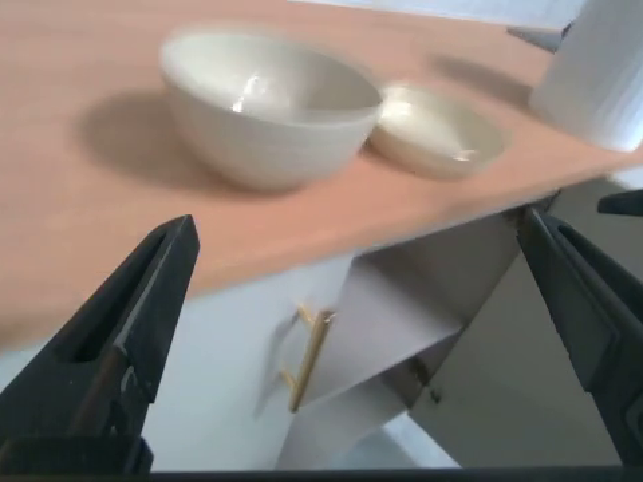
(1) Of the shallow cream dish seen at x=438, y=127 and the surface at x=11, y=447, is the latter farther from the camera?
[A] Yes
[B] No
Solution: B
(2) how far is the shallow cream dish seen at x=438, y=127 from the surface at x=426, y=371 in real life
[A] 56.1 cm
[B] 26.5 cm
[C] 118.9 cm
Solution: A
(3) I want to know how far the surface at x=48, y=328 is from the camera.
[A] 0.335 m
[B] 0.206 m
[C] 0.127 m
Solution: B
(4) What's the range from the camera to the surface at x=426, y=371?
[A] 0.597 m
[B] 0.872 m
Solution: B
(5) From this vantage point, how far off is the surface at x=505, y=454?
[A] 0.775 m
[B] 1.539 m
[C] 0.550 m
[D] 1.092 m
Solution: A
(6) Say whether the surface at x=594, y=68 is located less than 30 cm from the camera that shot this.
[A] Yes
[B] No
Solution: B
